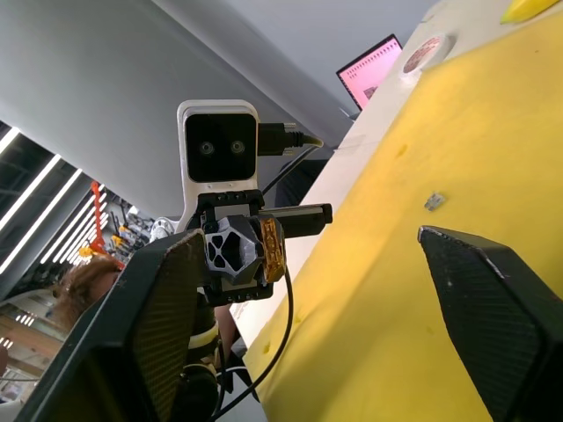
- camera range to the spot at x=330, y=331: 14 inches.
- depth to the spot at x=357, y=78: 47 inches.
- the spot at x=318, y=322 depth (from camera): 15 inches.
